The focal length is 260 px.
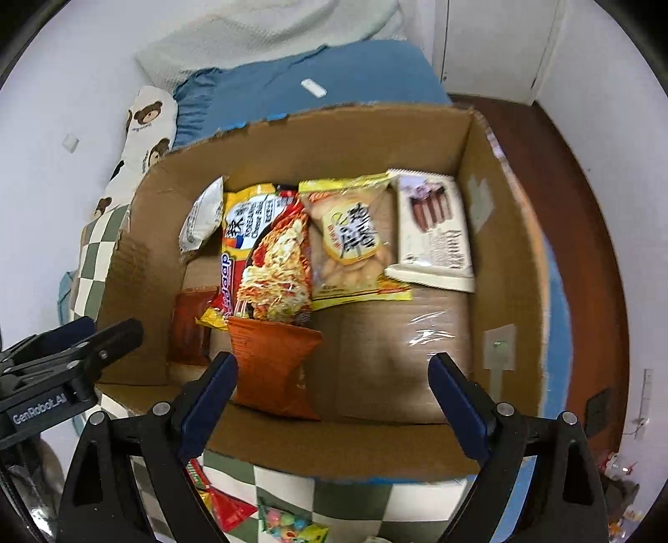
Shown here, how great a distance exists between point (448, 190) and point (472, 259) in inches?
2.69

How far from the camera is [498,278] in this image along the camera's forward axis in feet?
0.51

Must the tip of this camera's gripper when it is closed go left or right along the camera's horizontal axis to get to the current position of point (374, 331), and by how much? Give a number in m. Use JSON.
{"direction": "right", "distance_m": 0.035}

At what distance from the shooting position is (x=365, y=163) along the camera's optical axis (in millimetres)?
227

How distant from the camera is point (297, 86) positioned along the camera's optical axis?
2.772 ft

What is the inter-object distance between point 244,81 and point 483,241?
1.32 m

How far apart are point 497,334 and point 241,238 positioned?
230 mm

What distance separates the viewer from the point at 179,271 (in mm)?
271

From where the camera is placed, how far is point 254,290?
0.701ft

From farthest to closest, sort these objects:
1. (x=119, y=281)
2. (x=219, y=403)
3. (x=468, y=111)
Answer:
(x=119, y=281)
(x=468, y=111)
(x=219, y=403)

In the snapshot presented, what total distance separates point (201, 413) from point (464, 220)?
0.757 feet

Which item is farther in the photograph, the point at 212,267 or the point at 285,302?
the point at 212,267

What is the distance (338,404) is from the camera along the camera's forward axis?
20.3 cm

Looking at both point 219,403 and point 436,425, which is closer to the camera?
point 219,403

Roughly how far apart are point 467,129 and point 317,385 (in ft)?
0.85

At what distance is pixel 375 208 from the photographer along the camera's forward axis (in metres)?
0.22

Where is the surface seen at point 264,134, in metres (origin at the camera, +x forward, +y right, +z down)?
(0.199, -0.060, -0.133)

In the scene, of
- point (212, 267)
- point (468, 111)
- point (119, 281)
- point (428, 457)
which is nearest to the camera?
point (428, 457)

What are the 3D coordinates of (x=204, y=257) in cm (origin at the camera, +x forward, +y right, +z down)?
(27.7, -15.0, -3.0)

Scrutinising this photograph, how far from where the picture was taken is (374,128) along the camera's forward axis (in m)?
0.19

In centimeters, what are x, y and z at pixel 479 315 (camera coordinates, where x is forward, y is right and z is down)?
(18.3, 12.0, 2.6)

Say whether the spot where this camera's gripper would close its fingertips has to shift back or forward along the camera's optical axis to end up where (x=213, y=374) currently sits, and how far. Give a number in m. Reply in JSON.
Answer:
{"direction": "back", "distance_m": 0.042}

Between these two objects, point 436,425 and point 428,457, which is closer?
point 428,457

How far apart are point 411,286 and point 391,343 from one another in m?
0.05

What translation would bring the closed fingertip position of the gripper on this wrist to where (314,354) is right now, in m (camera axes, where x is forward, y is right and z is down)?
(0.091, -0.016, 0.026)

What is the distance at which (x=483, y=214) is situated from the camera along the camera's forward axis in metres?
0.17

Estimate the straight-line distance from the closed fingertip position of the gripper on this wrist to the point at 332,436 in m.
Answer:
0.08
